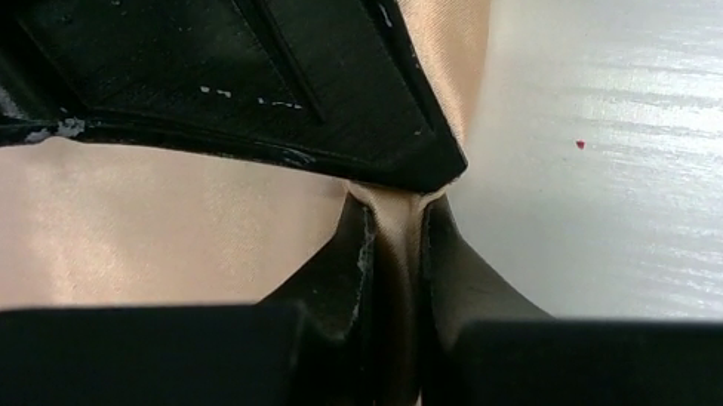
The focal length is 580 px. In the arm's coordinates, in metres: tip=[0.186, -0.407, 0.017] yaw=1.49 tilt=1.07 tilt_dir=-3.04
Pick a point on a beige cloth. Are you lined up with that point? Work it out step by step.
Beige cloth: pixel (60, 223)
Spot straight below the gripper: (407, 203)
Offset right in the image ≈ -0.117 m
Offset up in the image ≈ -0.004 m
Image right, in the arm's axes = (cos(yaw), sin(yaw)) = (cos(1.49), sin(1.49)) = (0.081, 0.997)
Image up, in the arm's axes = (-sin(yaw), cos(yaw)) = (-0.997, 0.081)
Move = offset right × image right + offset up × image up = -0.117 × (0.081, 0.997) + (-0.004) × (-0.997, 0.081) = (-0.005, -0.117) m
New position = tip + move = (0.186, -0.407) + (-0.005, -0.117) = (0.181, -0.524) m
Distance to move = √((-0.005)² + (-0.117)²) = 0.117 m
Lined up (within 0.02 m)? 0.117 ≥ 0.02, so no
